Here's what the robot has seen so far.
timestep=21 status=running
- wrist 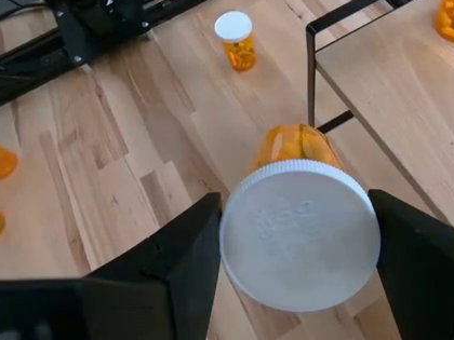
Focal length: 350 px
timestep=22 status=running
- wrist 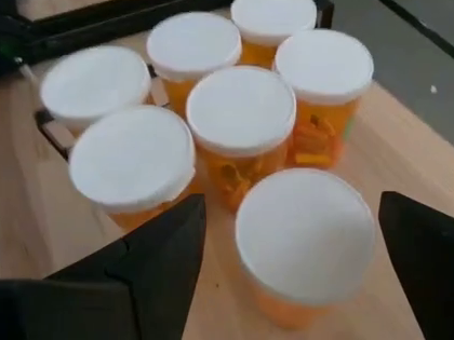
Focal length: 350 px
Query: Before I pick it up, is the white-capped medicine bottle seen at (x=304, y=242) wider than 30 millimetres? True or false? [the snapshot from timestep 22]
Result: true
